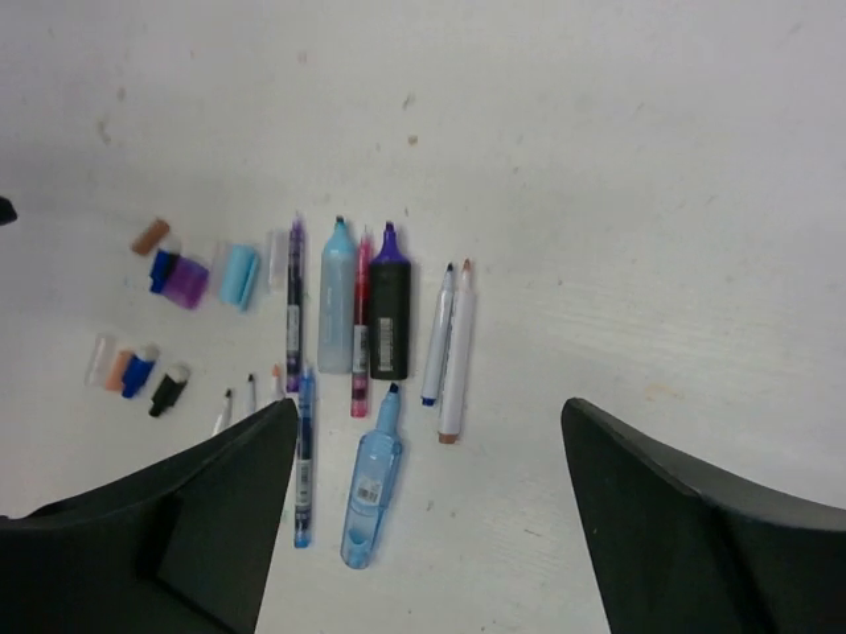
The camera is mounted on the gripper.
Could a parallel gripper set to 1 centimeter close around the black marker?
No.

Estimate how far from the lens the pen caps is.
36.6 centimeters.

Please work out how wide the pens is.
2.1 centimeters.

What's the end-to-end length of the black marker?
9.8 centimeters.

So how far is the pens at [336, 297] from the black marker at [387, 311]?
3.7 centimeters.

